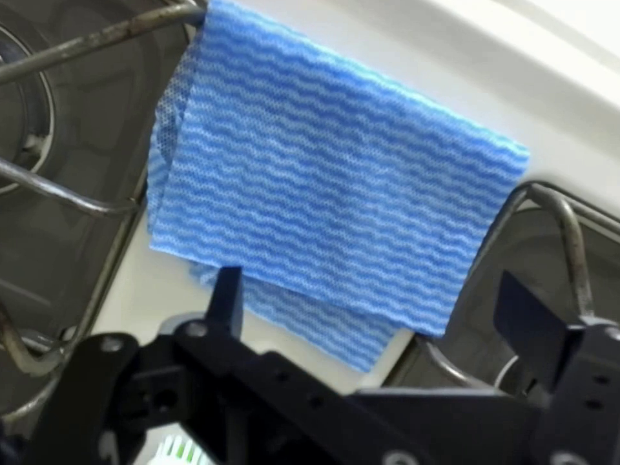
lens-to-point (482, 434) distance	8.7 centimetres
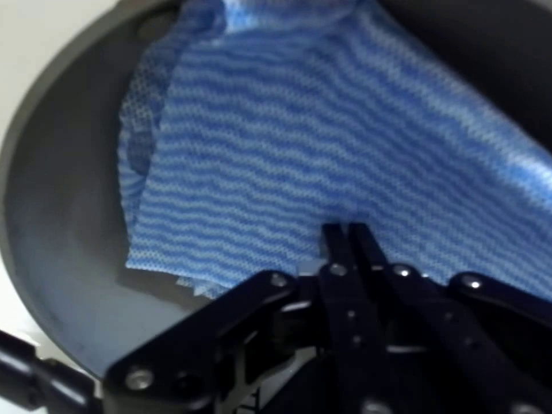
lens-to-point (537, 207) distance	14.1 centimetres
